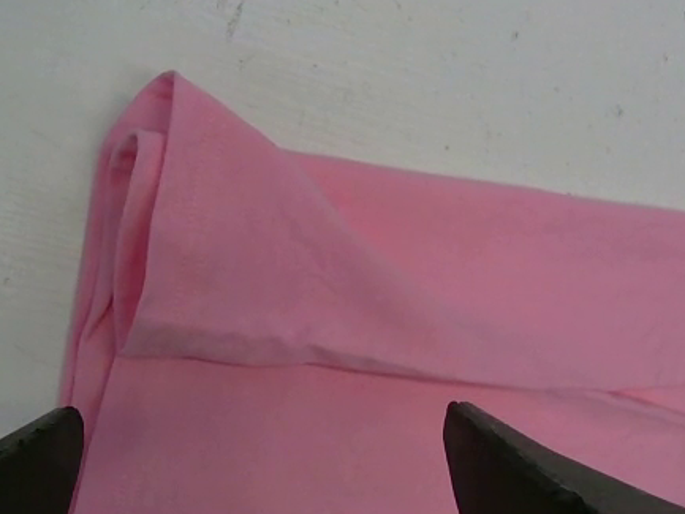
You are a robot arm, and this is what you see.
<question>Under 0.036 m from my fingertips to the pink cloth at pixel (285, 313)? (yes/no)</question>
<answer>No.</answer>
